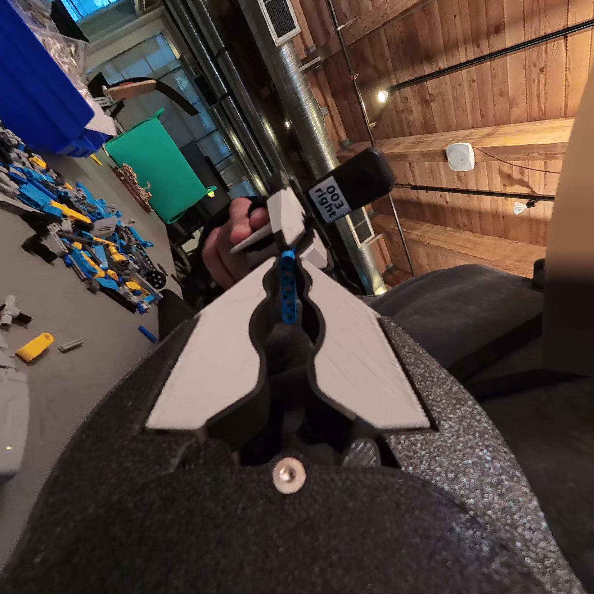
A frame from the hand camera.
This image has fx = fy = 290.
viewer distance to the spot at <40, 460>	14 centimetres.
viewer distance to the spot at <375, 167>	26 centimetres.
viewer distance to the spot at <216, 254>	25 centimetres.
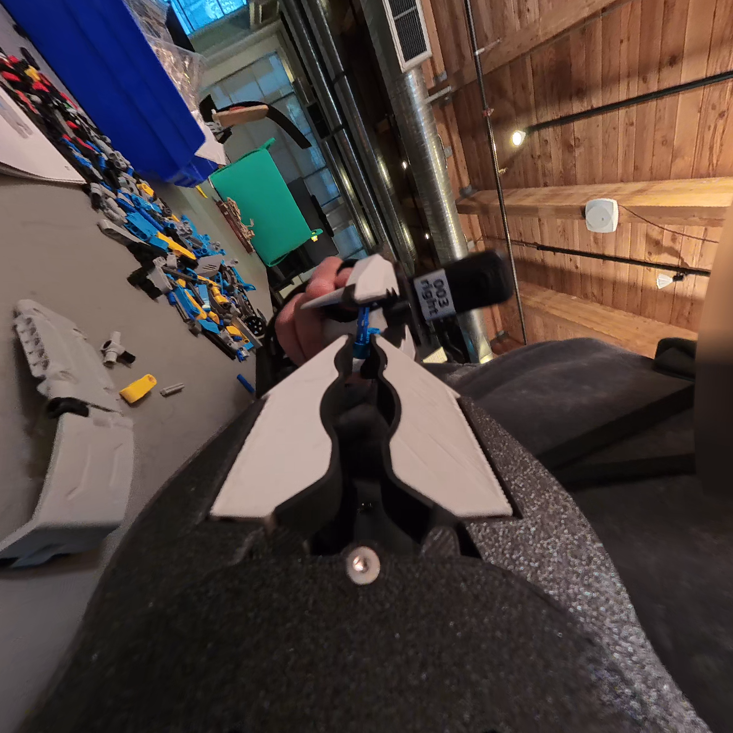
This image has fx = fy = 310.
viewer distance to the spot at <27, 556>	9 centimetres.
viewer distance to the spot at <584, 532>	6 centimetres.
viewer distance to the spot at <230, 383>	30 centimetres.
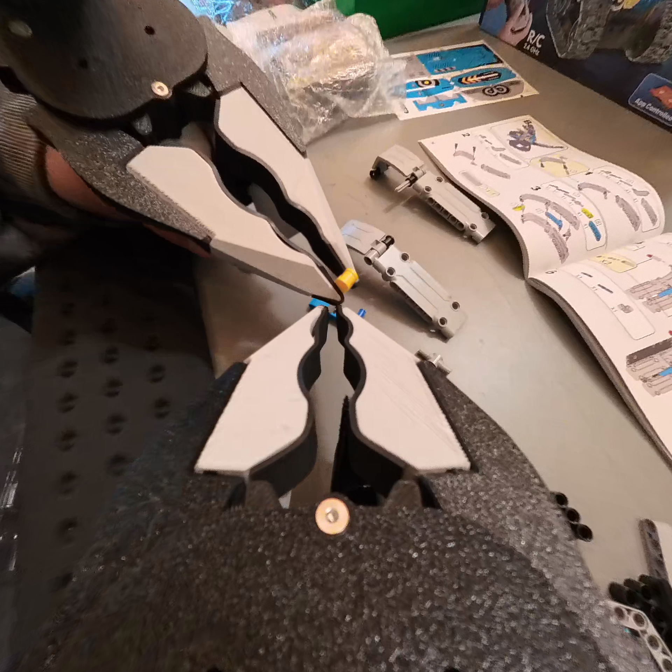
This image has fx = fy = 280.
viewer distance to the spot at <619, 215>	22 centimetres.
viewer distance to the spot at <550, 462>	16 centimetres.
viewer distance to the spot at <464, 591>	4 centimetres.
